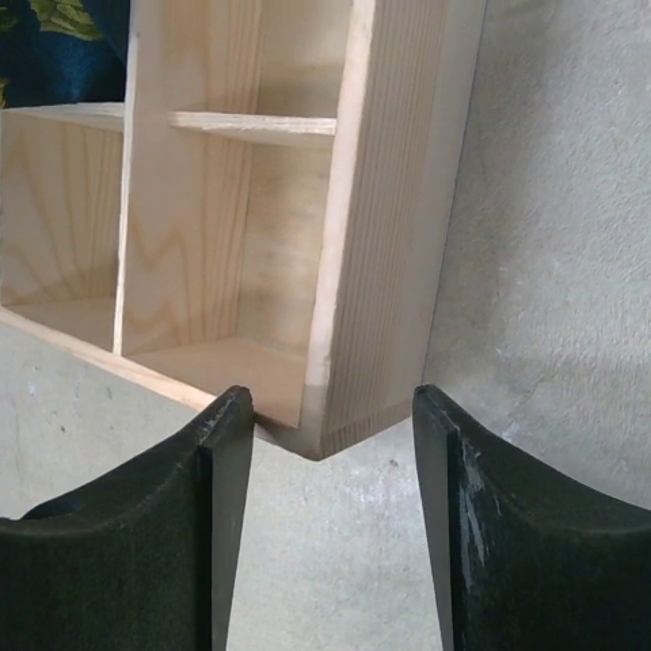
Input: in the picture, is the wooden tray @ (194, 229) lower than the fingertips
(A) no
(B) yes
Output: A
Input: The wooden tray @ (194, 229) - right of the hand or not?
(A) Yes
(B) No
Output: B
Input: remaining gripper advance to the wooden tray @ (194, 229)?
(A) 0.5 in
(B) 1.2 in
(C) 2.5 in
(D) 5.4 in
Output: C
